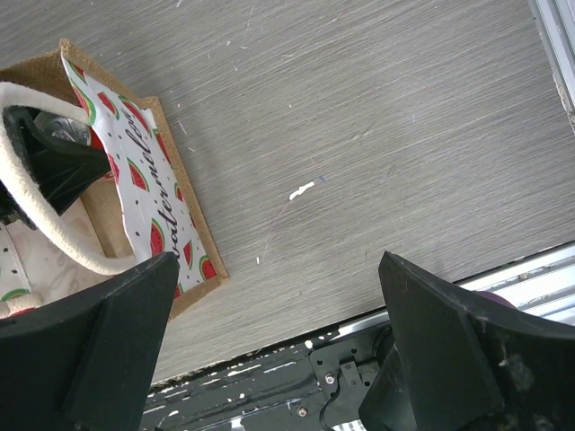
Does the bag handle lie on the left-hand or right-hand side of the gripper?
Answer: left
Along the gripper's forward direction, how far do the fingertips have left to the bag handle in metres?
Answer: 0.056
